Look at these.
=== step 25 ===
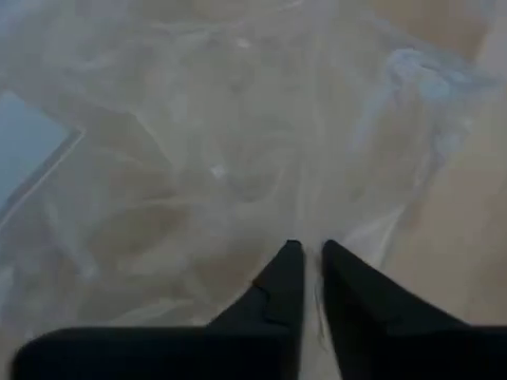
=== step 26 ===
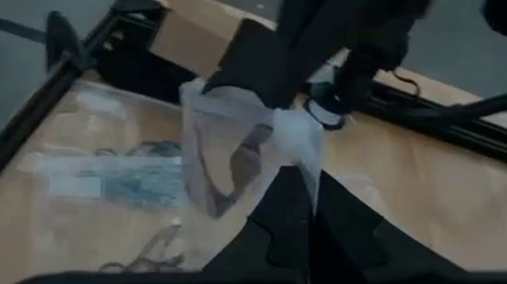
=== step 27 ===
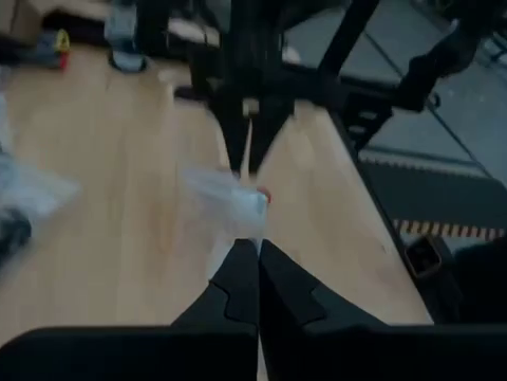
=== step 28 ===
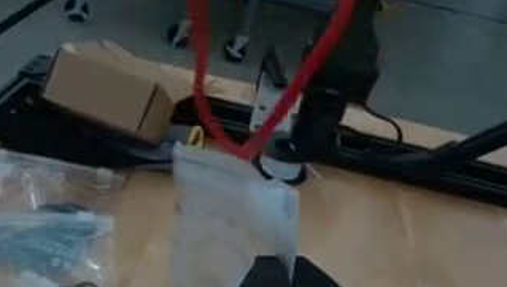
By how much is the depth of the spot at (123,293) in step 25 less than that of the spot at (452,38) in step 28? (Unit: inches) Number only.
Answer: 149.8
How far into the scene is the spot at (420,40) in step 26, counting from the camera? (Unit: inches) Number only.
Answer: 106.1
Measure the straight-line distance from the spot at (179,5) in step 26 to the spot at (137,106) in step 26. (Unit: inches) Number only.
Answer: 5.3
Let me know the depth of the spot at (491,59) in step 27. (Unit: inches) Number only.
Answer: 174.2
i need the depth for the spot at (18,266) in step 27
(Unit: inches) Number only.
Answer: 11.9
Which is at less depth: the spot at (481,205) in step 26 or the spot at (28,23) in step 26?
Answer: spot at (481,205) in step 26
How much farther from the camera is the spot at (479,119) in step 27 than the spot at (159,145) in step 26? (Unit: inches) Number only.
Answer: 101.7
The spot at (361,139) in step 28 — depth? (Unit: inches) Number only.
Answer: 26.3
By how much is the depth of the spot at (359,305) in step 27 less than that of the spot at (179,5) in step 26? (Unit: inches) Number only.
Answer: 3.9
